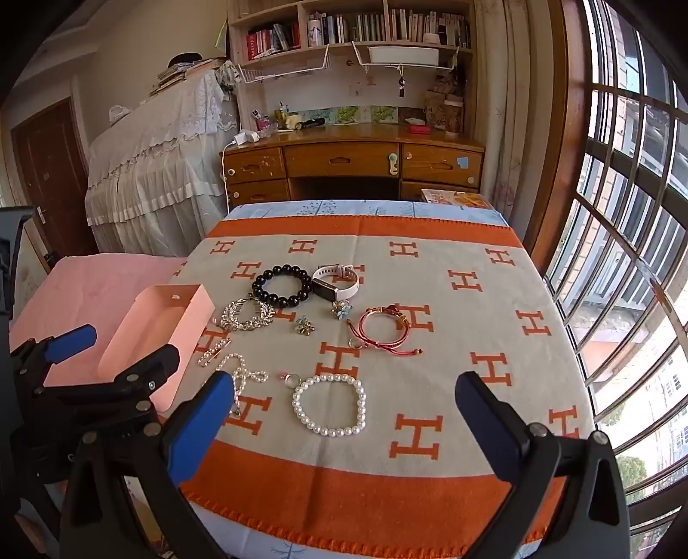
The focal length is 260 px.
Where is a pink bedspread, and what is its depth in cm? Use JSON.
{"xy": [118, 278], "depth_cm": 68.0}
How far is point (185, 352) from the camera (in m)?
0.283
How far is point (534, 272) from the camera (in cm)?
36.2
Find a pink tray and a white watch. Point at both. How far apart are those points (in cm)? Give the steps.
Pink tray: at (163, 315), depth: about 34.9 cm
White watch: at (323, 290), depth: about 34.6 cm
Offset across the image: about 26.5 cm
Depth offset = 34.9 - 34.6 = 0.3 cm
Distance = sqrt(offset across the image^2 + depth offset^2) = sqrt(26.5^2 + 0.3^2) = 26.5 cm
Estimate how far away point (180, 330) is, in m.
0.277
